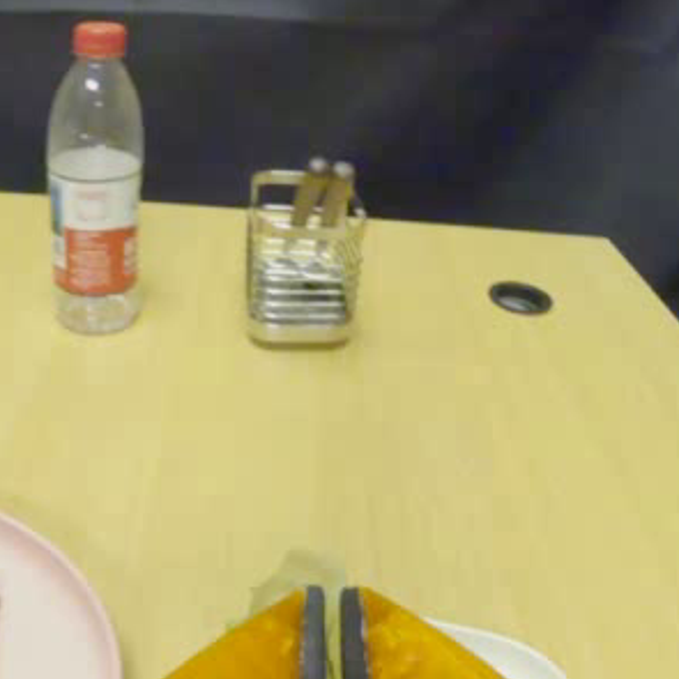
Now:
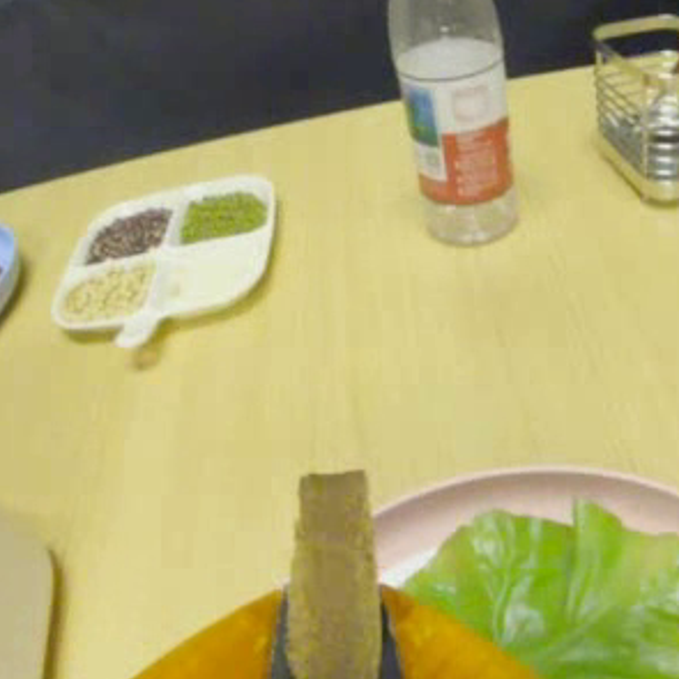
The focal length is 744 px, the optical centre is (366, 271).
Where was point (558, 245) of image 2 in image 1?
[150, 353]
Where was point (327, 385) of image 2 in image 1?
out of view
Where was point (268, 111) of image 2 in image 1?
[20, 177]
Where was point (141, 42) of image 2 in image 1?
out of view
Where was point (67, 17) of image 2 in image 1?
out of view
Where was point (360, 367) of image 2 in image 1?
out of view
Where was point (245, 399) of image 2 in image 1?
out of view
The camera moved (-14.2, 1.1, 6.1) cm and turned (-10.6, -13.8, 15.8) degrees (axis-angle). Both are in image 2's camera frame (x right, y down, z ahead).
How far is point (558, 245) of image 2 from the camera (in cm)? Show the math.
Same point in image 1: (150, 353)
Lens distortion: too large to triangulate
Depth ~ 45.3 cm
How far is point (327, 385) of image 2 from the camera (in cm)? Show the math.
Same point in image 1: out of view, so can't triangulate
Depth ~ 38.5 cm
